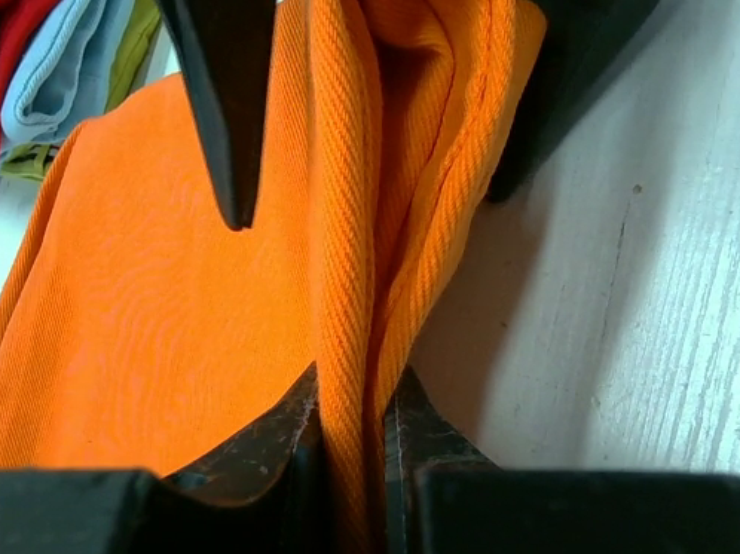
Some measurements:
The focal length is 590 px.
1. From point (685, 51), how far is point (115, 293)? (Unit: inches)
8.4 in
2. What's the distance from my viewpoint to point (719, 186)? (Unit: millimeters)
144 mm
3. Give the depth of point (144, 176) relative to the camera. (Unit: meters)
0.237 m
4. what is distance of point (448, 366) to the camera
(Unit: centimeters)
18.0 cm
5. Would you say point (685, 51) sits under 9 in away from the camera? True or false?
True
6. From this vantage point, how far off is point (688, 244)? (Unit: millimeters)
145 mm
